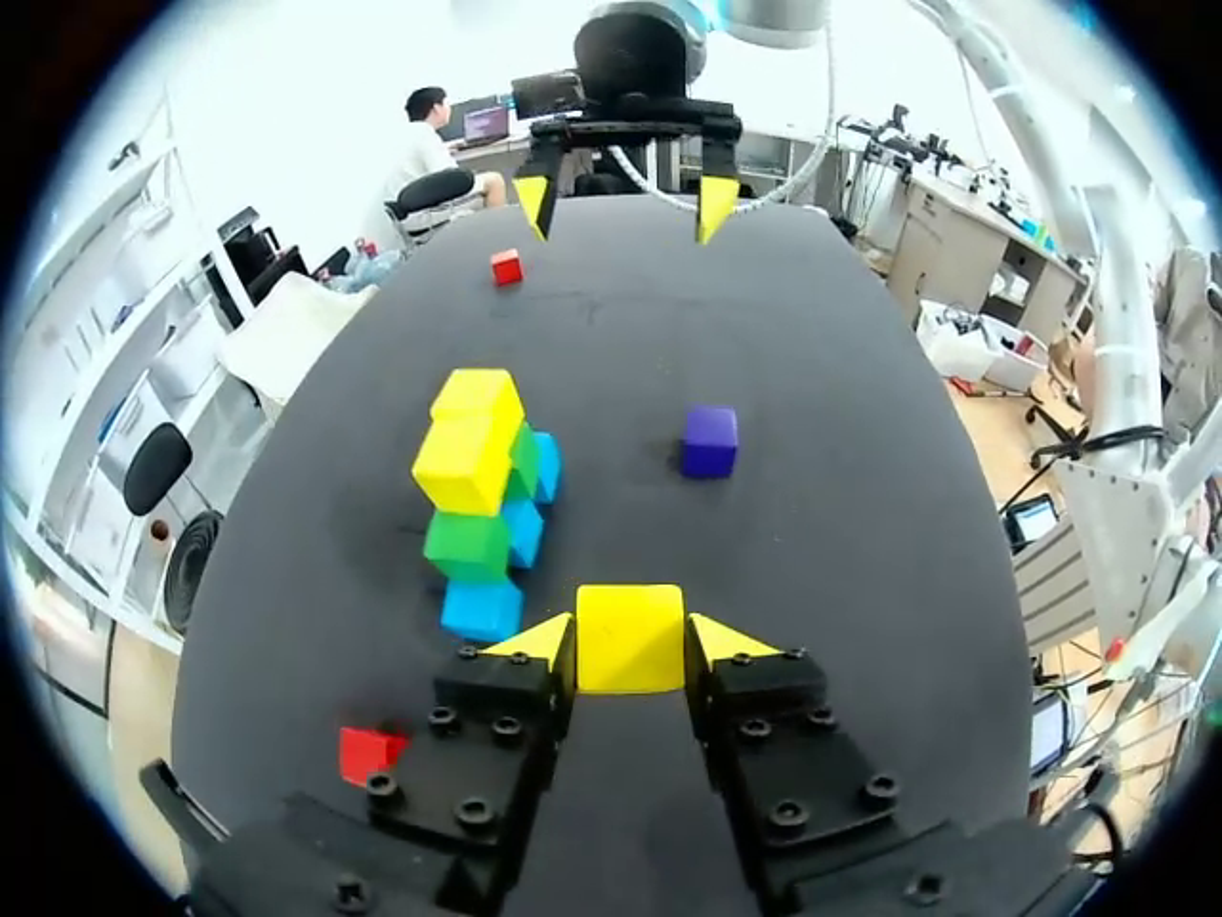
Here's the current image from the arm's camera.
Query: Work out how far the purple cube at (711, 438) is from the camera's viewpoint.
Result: The purple cube at (711, 438) sits about 0.228 meters away.
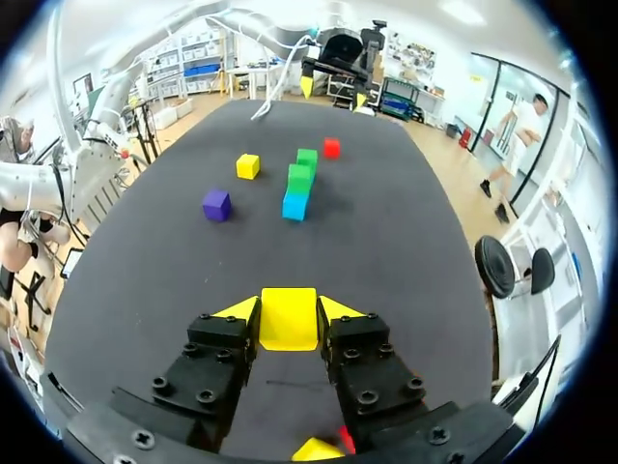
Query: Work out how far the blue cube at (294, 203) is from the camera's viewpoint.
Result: The blue cube at (294, 203) sits about 0.273 meters away.
